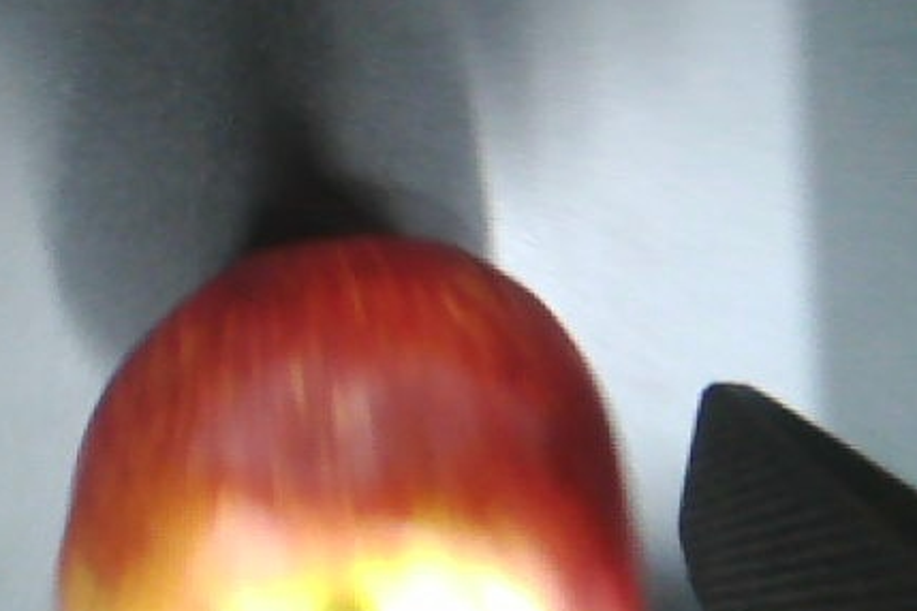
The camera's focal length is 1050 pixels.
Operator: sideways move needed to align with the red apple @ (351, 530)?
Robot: 0.1 centimetres to the right.
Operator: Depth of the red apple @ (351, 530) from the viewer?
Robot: 10.1 centimetres.
